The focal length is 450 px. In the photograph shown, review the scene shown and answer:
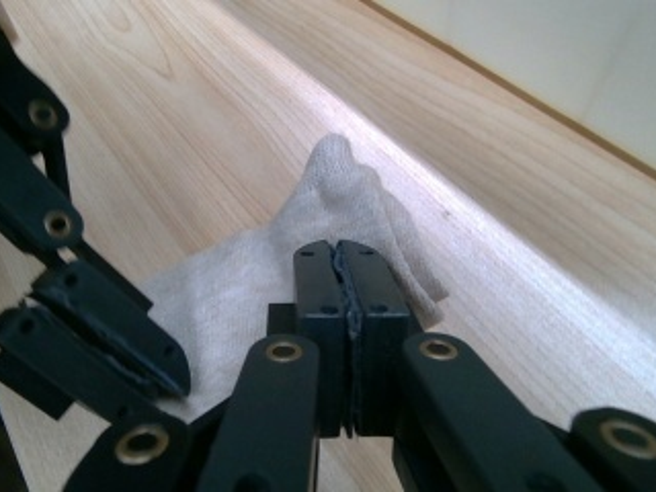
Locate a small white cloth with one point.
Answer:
(251, 277)

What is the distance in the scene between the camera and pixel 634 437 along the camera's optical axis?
54mm

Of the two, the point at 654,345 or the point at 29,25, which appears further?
the point at 29,25

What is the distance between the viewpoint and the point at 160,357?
99 mm

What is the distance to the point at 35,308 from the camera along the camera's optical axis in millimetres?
80

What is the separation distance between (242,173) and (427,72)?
8.4cm

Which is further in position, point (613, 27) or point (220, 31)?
point (220, 31)

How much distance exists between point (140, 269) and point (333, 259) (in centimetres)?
10.4

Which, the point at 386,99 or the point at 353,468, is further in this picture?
the point at 386,99

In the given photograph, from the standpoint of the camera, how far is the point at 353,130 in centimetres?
17.4

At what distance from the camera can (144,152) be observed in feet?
0.603

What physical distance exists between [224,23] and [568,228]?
17.5cm

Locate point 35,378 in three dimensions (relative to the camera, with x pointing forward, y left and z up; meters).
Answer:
(0.083, 0.058, -0.026)

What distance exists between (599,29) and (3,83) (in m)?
0.144

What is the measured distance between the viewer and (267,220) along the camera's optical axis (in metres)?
0.162

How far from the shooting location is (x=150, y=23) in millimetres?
220

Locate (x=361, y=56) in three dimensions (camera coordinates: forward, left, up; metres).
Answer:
(0.189, -0.014, 0.080)

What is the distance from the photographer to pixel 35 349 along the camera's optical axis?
3.15 inches
